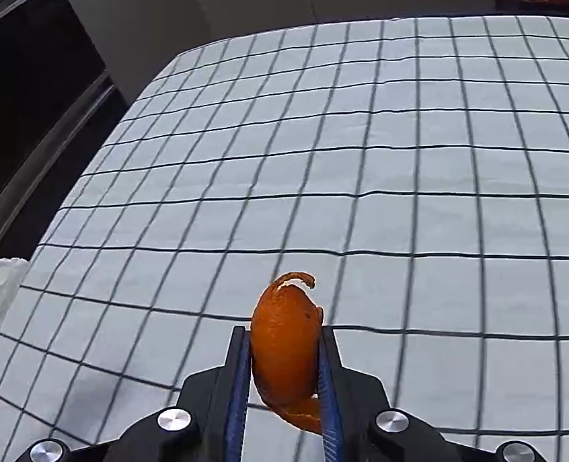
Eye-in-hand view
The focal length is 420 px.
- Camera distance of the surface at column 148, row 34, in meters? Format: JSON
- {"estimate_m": 0.944}
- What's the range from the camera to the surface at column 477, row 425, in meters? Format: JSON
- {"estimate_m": 0.151}
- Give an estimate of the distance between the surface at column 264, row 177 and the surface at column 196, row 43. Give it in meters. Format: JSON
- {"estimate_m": 1.044}
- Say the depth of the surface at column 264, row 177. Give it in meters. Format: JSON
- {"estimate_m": 0.302}
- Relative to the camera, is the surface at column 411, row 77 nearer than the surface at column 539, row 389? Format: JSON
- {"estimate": false}
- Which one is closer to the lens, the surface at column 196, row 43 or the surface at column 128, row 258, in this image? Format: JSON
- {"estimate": "surface at column 128, row 258"}
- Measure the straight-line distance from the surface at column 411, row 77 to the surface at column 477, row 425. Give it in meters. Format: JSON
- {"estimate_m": 0.290}
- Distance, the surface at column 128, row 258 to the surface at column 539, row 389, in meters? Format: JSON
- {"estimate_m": 0.271}
